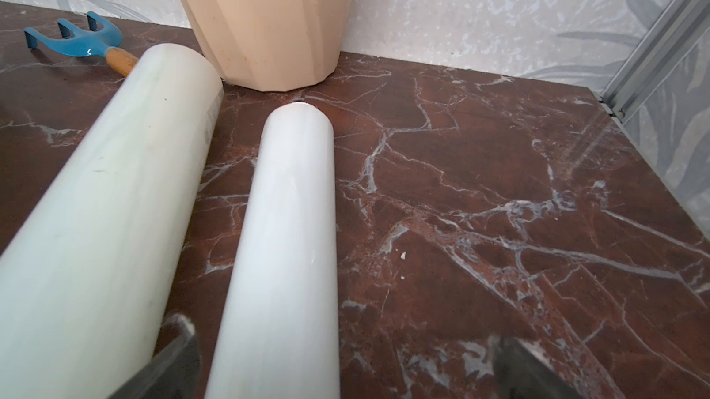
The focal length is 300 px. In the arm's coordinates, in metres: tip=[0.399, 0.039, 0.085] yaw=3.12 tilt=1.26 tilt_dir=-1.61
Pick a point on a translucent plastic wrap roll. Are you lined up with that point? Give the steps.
Translucent plastic wrap roll: at (53, 334)
Spot straight below the gripper: (336, 381)
Error right in the picture ~ -0.110 m
Error up in the picture ~ 0.009 m
Picture right, in the arm's axes = (cos(yaw), sin(yaw)) = (cos(3.12), sin(3.12)) = (-1.000, 0.022)
Picture up, in the arm's axes = (-sin(yaw), cos(yaw)) = (-0.022, -1.000)
Move = error right * picture right + error up * picture up = -0.110 * (-1.000, 0.022) + 0.009 * (-0.022, -1.000) = (0.110, -0.011) m
Goal = tip + move = (0.399, 0.039) + (0.110, -0.011) = (0.509, 0.028) m
Distance to move = sqrt(0.110**2 + (-0.011)**2) = 0.111 m
Lined up (within 0.02 m)? 0.111 >= 0.02, so no
